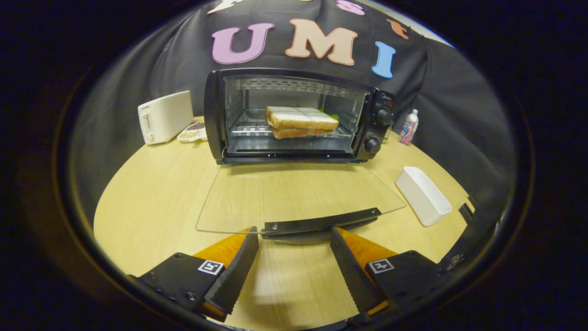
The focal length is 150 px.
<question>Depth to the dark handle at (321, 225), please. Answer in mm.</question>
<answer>It's roughly 140 mm from the lens.</answer>
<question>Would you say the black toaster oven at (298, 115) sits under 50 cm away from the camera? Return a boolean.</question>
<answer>True</answer>
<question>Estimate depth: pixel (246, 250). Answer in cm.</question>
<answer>About 10.5 cm from the camera.</answer>
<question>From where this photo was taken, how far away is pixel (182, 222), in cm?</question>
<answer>Pixel (182, 222) sits about 15.3 cm away.</answer>
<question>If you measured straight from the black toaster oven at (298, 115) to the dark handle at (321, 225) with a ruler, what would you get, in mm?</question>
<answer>Around 198 mm.</answer>
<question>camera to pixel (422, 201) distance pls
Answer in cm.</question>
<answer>Roughly 18.7 cm from the viewpoint.</answer>
